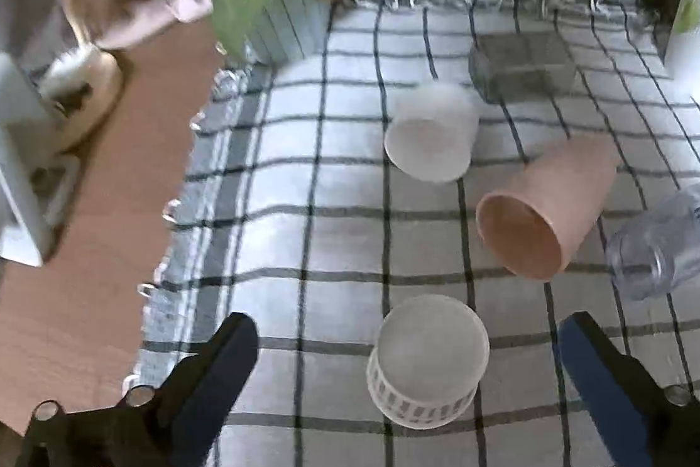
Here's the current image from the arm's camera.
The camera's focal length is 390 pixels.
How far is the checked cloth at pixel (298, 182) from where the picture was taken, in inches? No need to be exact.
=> 13 inches
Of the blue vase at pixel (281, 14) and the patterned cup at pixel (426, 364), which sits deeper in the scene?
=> The blue vase
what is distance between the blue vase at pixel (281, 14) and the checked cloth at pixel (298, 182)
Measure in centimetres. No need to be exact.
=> 18 centimetres
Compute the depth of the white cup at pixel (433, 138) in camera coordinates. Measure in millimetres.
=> 287 millimetres
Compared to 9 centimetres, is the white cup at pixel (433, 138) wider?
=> No
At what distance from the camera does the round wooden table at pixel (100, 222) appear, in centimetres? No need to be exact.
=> 30 centimetres
